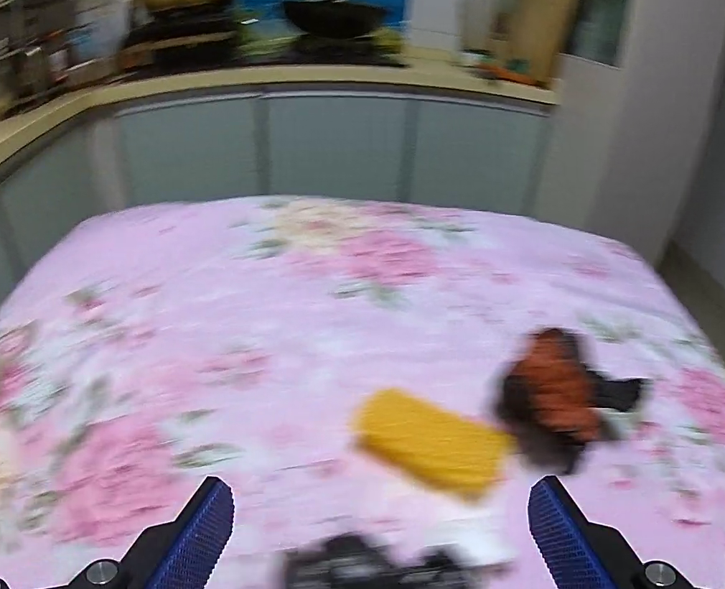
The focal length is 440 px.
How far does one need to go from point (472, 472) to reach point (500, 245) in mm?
272

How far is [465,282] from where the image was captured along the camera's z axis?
358 millimetres

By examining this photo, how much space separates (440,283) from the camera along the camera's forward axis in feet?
1.162

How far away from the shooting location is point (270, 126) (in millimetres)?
1001

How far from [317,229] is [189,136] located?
75.9 cm

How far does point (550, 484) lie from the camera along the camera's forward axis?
3.75 inches

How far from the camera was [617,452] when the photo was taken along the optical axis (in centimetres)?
22.7

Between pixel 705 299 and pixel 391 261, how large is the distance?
7.318ft

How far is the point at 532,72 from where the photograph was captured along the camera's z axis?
3.464ft

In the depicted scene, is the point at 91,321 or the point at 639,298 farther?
the point at 639,298

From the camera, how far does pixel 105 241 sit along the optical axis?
14.61 inches

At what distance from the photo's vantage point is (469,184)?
117.4 centimetres

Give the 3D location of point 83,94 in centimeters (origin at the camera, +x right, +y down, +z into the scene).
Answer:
(-66.2, -51.3, 83.4)

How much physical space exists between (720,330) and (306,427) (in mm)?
2147

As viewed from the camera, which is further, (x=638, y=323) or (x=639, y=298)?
(x=639, y=298)

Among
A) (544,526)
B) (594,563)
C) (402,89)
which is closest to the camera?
(594,563)

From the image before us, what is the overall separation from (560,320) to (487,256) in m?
0.096

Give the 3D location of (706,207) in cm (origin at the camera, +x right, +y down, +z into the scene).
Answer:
(180.1, -55.7, 180.4)

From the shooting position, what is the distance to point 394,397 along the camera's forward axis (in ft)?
0.763

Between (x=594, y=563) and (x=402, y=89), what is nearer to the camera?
(x=594, y=563)

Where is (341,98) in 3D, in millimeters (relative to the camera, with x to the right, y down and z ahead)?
(-52, -474, 989)

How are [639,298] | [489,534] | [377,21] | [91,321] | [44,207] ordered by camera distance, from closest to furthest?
[489,534] → [91,321] → [639,298] → [44,207] → [377,21]

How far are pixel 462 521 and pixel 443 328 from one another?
147 mm
